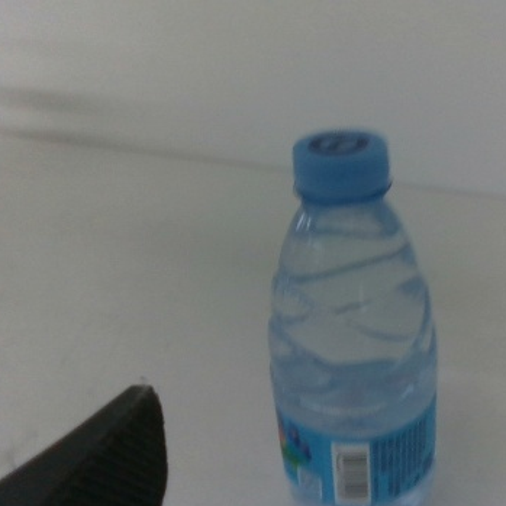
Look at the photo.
Could you estimate how far the bottle is from the fingertips of the gripper? Answer in centimetres. Digits only. 10.4
